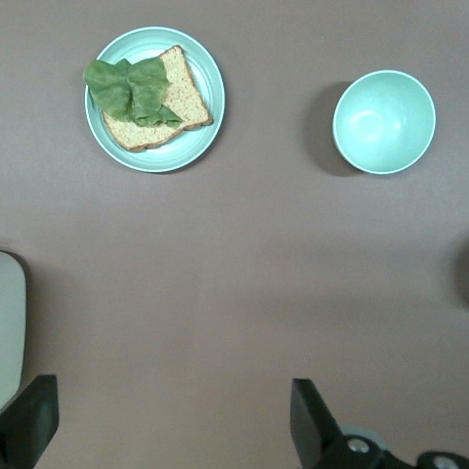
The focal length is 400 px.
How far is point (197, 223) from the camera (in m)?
0.608
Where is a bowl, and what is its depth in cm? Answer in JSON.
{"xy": [384, 117], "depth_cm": 56.9}
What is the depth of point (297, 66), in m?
0.572
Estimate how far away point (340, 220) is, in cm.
59.9
